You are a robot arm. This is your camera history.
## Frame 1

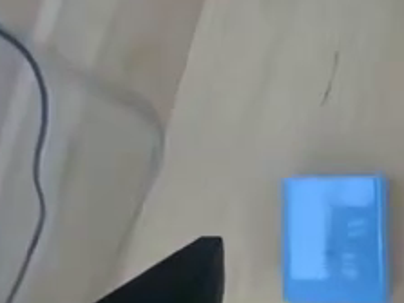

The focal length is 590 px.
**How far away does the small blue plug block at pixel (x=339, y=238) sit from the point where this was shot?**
The depth is 0.241 metres.

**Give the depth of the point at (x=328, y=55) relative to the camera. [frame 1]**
Close to 0.276 metres.

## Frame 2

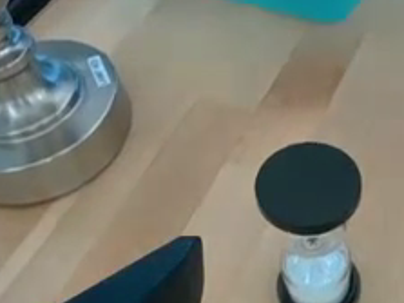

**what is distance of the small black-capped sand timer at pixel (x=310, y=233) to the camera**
Around 0.238 metres.

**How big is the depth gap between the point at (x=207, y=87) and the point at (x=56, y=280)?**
Roughly 0.084 metres farther from the camera.

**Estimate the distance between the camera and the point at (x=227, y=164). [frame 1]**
It's roughly 0.293 metres from the lens.

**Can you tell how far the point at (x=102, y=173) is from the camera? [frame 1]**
Roughly 0.320 metres.

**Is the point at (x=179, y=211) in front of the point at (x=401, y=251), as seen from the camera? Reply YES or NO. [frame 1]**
NO

